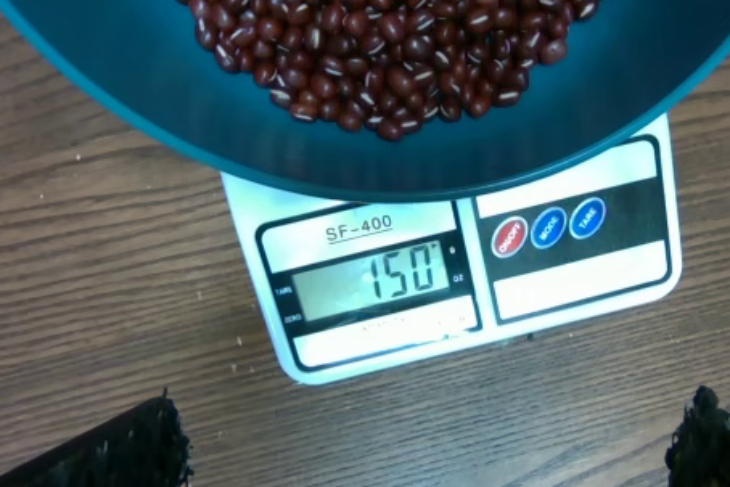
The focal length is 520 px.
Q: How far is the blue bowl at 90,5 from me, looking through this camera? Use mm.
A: 109 mm
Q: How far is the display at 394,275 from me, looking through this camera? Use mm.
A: 183 mm
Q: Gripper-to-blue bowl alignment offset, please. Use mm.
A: Left: 73 mm, up: 70 mm
